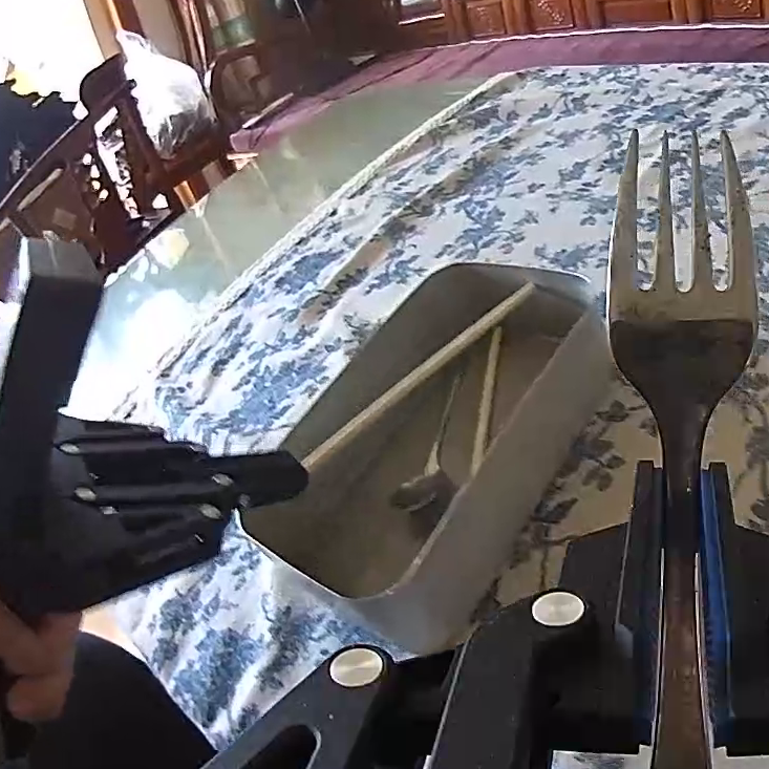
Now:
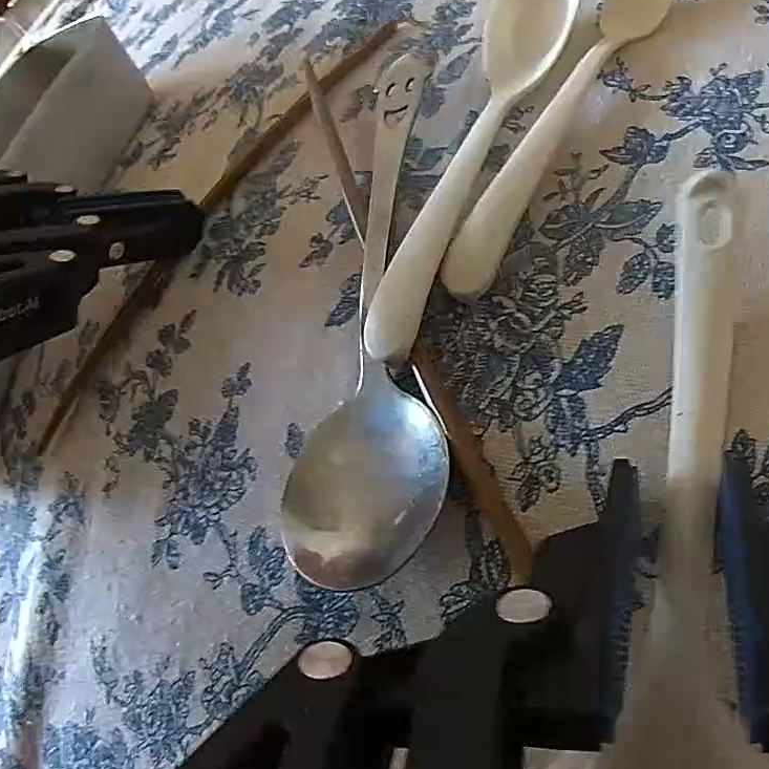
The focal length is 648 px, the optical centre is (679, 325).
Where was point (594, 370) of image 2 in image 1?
out of view
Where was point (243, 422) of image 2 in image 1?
out of view
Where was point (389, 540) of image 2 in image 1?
out of view
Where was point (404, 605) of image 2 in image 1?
out of view
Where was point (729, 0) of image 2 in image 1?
out of view
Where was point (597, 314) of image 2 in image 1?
out of view
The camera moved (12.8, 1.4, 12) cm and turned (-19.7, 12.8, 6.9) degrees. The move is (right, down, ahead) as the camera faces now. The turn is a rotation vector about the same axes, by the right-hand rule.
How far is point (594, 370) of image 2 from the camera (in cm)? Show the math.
In image 1: out of view, so can't triangulate
Depth by eye ≈ 14.3 cm
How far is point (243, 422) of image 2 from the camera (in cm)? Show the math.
In image 1: out of view, so can't triangulate
Depth by eye ≈ 14.0 cm
